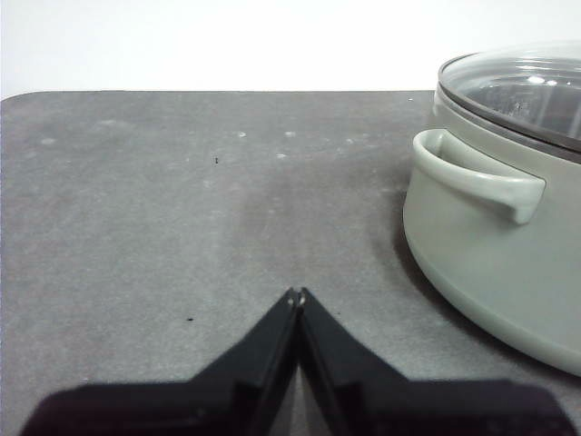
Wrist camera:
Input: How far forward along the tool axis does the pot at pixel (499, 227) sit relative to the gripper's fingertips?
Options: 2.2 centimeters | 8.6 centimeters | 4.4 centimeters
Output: 8.6 centimeters
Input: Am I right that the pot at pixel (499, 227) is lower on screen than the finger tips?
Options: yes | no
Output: no
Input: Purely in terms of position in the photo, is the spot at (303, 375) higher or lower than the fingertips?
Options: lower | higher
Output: lower
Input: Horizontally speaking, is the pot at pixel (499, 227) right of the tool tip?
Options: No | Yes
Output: Yes
